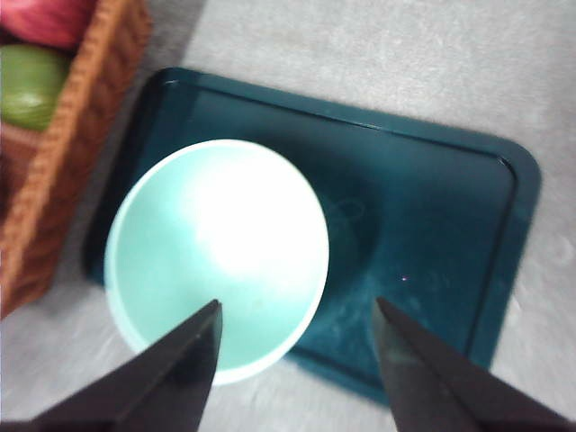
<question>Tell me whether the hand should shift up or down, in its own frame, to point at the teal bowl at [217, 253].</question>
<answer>Down.</answer>
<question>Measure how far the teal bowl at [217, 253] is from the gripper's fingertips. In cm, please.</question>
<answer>14.9 cm.</answer>
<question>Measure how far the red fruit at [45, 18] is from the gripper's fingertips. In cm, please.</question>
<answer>25.7 cm.</answer>
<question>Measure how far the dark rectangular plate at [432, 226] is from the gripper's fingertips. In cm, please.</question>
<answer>13.9 cm.</answer>
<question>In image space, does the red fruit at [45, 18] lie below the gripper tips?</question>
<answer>No.</answer>
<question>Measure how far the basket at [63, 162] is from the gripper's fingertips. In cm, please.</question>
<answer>19.9 cm.</answer>
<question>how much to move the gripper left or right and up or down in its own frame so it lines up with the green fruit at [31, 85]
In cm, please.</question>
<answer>Left by 16.7 cm and up by 5.5 cm.</answer>
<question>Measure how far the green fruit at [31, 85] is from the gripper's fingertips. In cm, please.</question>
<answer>24.2 cm.</answer>
